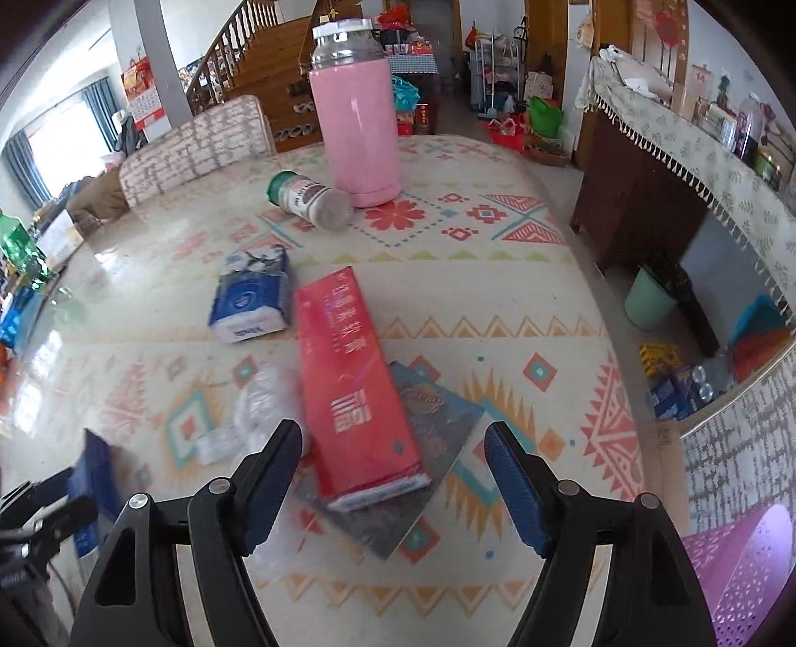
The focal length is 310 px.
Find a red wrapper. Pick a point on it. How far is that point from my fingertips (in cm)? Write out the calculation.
Where the fingertips would meet: at (395, 427), depth ≈ 12.9 cm
Red wrapper: at (368, 461), depth ≈ 10.5 cm
Ahead = object depth - fingertip depth = 10.5 - 12.9 = -2.4 cm
Right of the fingertips ≈ -1.0 cm
Down from the fingertips ≈ 0.7 cm
Total distance = √(ahead² + right² + down²) = √((-2.4)² + (-1.0)² + 0.7²) = 2.7 cm
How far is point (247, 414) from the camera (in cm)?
14.2
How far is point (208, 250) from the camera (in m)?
0.278
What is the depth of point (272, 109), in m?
2.185
